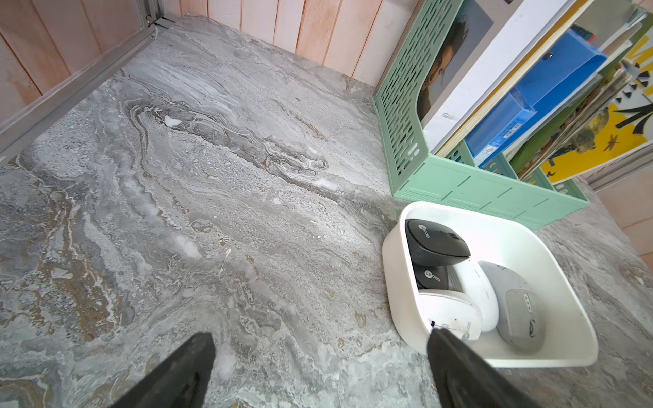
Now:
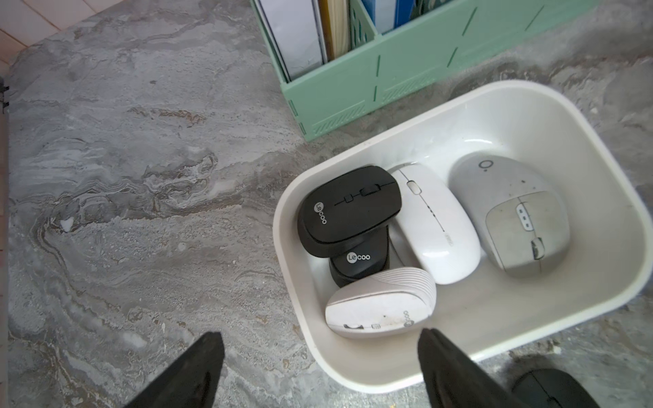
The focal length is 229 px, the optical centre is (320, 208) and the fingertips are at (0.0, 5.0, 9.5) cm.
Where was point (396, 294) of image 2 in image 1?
[467, 305]
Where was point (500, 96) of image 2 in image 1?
[517, 232]
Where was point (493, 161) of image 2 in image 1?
[504, 268]
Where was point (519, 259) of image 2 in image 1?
[521, 332]
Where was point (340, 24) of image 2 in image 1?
[452, 145]
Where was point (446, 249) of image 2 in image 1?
[485, 300]
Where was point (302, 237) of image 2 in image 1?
[408, 239]
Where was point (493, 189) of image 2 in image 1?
[509, 279]
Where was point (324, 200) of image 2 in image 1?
[425, 225]
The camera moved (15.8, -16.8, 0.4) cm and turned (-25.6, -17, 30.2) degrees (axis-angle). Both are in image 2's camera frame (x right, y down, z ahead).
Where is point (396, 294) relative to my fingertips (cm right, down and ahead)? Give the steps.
In image 1: (467, 305)
Lens distortion: small
With the camera's turn undone = (467, 305) rotated by (25.6, 17, -30.2) degrees = (597, 81)
Disparity in y = 81 - 294 = -213 px
Pixels from centre = 81 - 208 = -127 px
Depth = (focal length × move down - pixels from centre × move ahead) / disparity = (229 × (-16.8) - (-127) × 0.4) / (-213) = (-3847.2 - (-50.8)) / (-213) = -3796.4 / (-213) = 17.8 cm
Right of the camera ≈ 5.9 cm
Down from the camera ≈ 6.2 cm
From the fingertips = (right, down, depth) - fingertips = (5.9, 6.2, 17.8) - (0.0, 5.0, 9.5) = (5.9, 1.2, 8.3) cm
If I closed now, would that point be between the fingertips? no
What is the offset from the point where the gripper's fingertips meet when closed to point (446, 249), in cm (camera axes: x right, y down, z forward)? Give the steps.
In image 1: (485, 300)
Lens distortion: small
With the camera's turn undone = (485, 300) rotated by (25.6, 17, -30.2) degrees = (628, 59)
Disparity in y = 59 - 249 = -190 px
Pixels from centre = 59 - 208 = -149 px
Depth = (focal length × move down - pixels from centre × move ahead) / disparity = (229 × (-16.8) - (-149) × 0.4) / (-190) = (-3847.2 - (-59.6)) / (-190) = -3787.6 / (-190) = 19.9 cm
Right of the camera ≈ 10.9 cm
Down from the camera ≈ 3.3 cm
From the fingertips = (right, down, depth) - fingertips = (10.9, 3.3, 19.9) - (0.0, 5.0, 9.5) = (10.9, -1.7, 10.4) cm
If I closed now, would that point be between the fingertips? no
